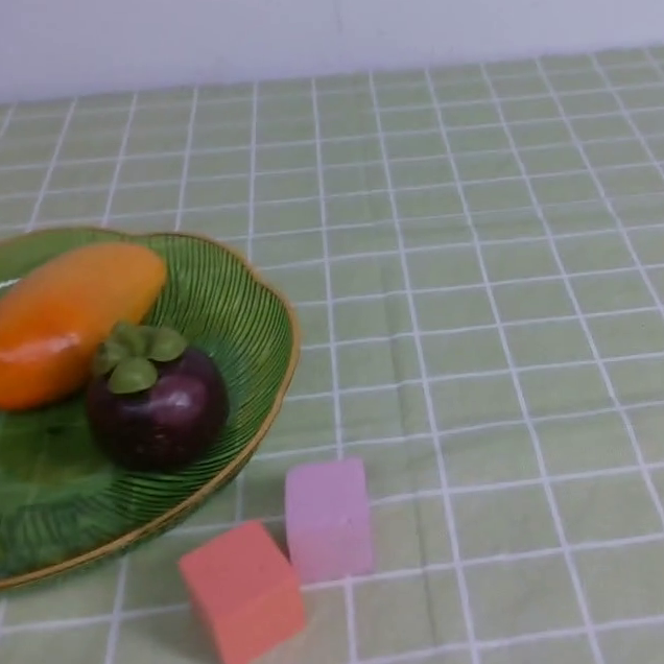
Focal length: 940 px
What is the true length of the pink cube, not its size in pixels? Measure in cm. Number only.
5.0
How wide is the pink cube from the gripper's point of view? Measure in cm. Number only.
3.5
